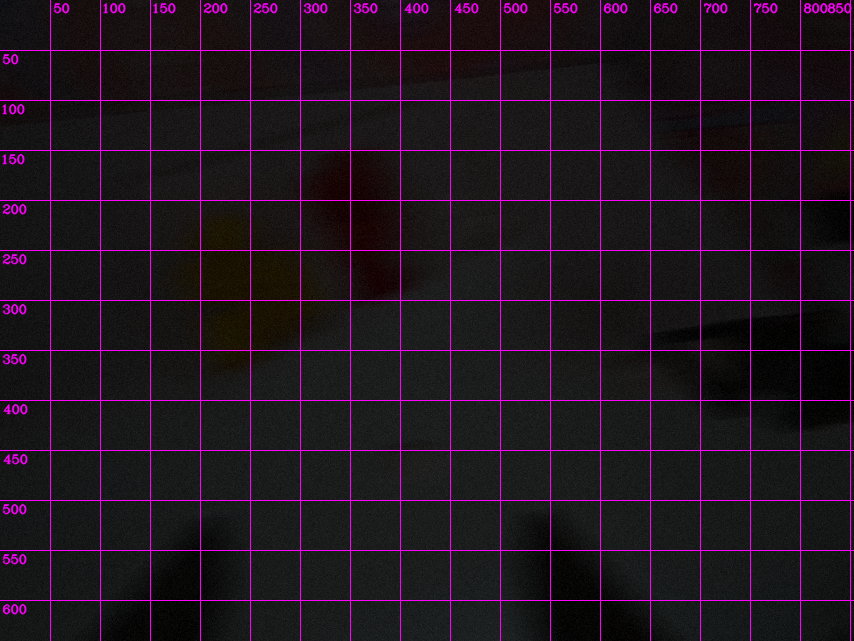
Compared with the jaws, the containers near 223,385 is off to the left.
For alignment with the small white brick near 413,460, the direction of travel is right.
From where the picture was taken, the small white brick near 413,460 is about 35.7 centimeters away.
